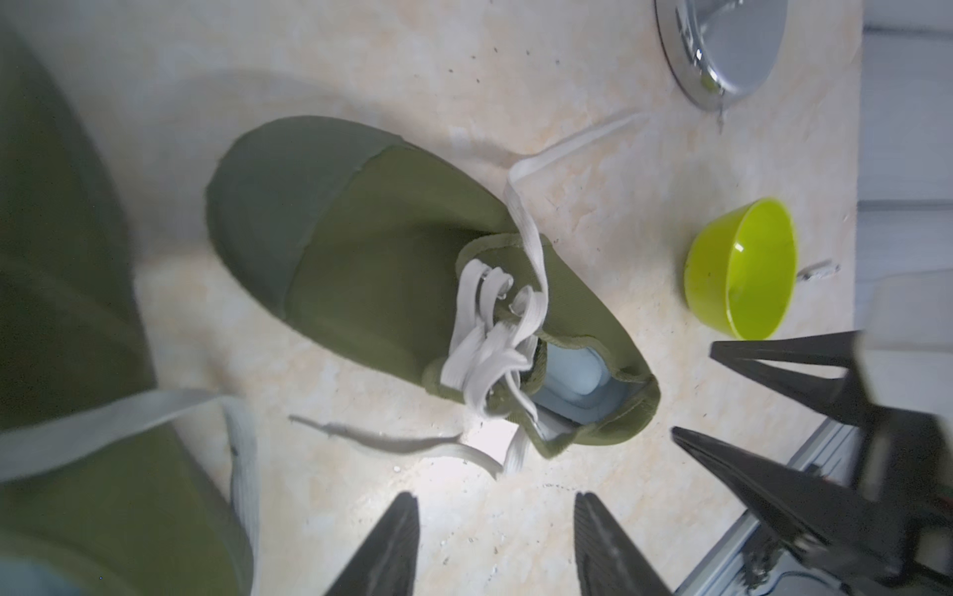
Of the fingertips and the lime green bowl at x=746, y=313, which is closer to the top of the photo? the lime green bowl at x=746, y=313
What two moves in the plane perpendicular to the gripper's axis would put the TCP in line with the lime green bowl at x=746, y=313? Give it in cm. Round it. 23 cm right / 5 cm down
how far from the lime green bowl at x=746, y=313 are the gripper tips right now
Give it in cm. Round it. approx 31 cm
